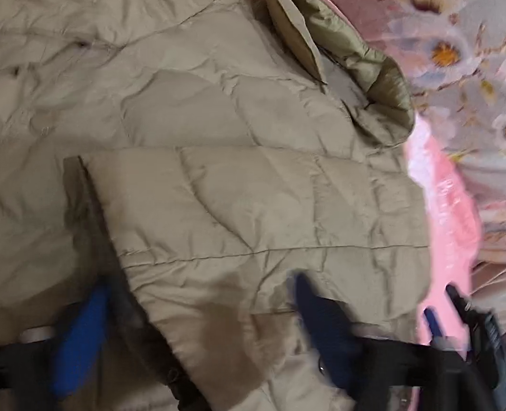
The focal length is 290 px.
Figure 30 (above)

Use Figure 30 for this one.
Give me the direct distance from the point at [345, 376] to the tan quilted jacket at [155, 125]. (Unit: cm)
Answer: about 14.7 cm
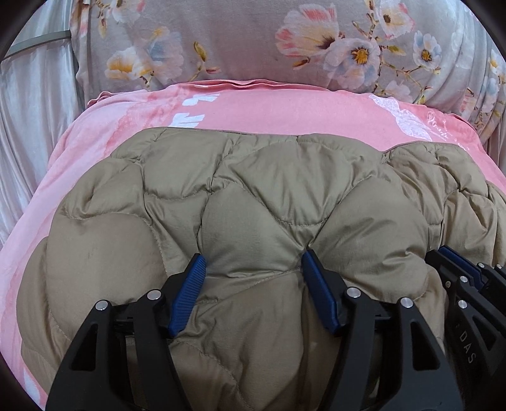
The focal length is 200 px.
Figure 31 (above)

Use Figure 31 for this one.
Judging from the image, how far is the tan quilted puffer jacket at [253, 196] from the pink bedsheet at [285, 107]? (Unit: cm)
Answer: about 35.5 cm
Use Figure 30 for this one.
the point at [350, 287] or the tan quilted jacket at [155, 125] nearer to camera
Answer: the tan quilted jacket at [155, 125]
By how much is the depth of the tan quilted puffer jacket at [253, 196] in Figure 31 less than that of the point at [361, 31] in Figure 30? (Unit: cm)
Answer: 32.7 cm
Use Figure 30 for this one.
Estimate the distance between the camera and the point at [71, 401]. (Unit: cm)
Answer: about 8.0 cm
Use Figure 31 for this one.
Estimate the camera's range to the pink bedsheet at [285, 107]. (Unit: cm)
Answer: about 39.9 cm
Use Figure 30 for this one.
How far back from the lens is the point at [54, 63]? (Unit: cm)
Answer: about 12.0 cm
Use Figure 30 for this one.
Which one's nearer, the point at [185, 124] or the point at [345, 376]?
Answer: the point at [345, 376]
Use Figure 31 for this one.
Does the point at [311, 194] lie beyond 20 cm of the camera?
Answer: no
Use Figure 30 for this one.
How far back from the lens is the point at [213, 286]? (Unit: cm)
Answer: about 12.0 cm
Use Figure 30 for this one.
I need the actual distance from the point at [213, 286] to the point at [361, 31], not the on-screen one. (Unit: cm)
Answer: about 53.8 cm
